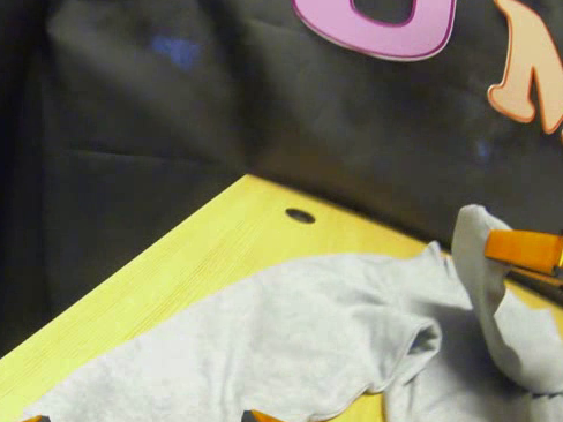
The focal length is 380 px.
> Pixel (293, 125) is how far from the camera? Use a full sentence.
The depth at pixel (293, 125) is 648 mm.
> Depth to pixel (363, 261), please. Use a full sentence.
The camera is separated from pixel (363, 261) by 487 mm.
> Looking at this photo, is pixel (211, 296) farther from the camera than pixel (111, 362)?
yes
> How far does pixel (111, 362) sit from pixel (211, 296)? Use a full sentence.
The straight-line distance between pixel (211, 296) and pixel (111, 362) is 123 mm.
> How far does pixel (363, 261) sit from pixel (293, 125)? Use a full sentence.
A straight line from pixel (293, 125) to pixel (363, 261) would be 304 mm long.
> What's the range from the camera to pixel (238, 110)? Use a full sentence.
From where the picture was taken, pixel (238, 110) is about 648 mm away.
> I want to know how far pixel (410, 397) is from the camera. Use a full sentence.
The estimated depth of pixel (410, 397) from the camera is 290 mm.
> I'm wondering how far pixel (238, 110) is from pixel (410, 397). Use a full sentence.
The segment joining pixel (410, 397) and pixel (238, 110) has a length of 565 mm.
